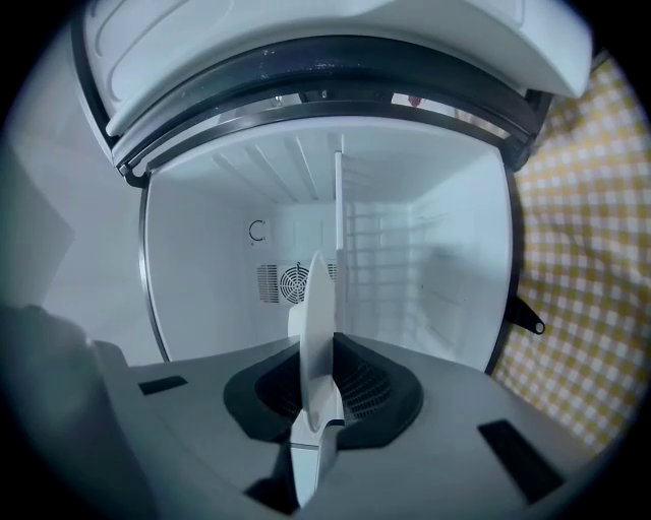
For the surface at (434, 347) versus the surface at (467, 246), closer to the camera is the surface at (467, 246).
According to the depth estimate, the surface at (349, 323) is 325 mm from the camera.
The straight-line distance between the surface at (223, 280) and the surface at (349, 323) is 276 mm.
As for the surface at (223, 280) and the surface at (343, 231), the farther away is the surface at (223, 280).
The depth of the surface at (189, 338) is 178 mm.
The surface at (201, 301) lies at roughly 212 mm from the camera.
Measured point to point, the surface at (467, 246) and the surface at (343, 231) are 167 mm apart.
